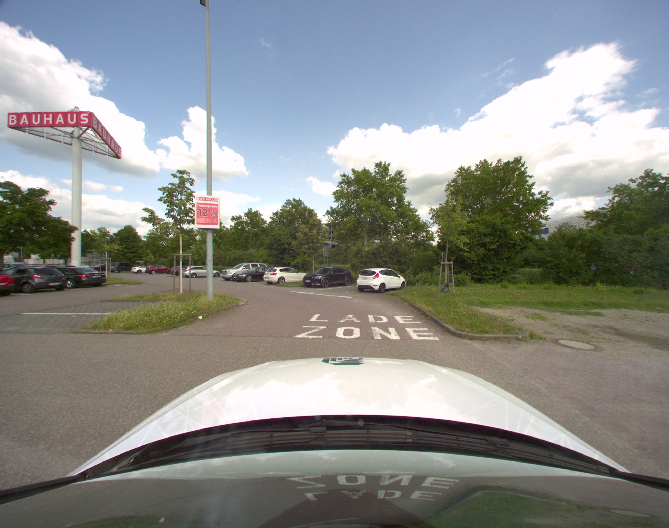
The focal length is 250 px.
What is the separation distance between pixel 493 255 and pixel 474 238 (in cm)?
204

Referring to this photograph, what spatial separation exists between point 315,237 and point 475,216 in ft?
50.9

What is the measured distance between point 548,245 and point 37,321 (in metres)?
25.0

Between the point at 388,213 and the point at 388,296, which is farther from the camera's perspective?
the point at 388,213

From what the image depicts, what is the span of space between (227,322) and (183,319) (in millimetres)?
1066

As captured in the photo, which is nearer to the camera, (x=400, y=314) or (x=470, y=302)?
(x=400, y=314)

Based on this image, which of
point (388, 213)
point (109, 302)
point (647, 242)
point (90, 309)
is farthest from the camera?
point (388, 213)

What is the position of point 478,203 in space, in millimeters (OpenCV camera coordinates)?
(13759, -5799, 24733)

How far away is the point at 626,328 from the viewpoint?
5994 mm

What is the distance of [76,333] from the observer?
223 inches

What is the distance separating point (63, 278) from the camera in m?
15.3

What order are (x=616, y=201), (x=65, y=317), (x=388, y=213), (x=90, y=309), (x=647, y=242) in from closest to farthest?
(x=65, y=317), (x=90, y=309), (x=647, y=242), (x=388, y=213), (x=616, y=201)

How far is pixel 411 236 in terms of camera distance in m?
52.6

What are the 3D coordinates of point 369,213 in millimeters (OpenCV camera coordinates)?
(4611, -7240, 37612)

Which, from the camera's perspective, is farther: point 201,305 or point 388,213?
point 388,213

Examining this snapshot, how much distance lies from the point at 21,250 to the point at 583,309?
29967 mm

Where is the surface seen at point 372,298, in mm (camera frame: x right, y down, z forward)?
(1562, 1687, 11711)

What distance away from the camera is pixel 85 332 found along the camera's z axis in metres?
5.60

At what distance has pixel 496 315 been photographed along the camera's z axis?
6.93 metres

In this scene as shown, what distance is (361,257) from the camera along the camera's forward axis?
26167 millimetres

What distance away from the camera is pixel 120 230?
55301 mm

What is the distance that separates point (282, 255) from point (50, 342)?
92.2 ft

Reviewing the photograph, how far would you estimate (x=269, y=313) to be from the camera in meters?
7.94
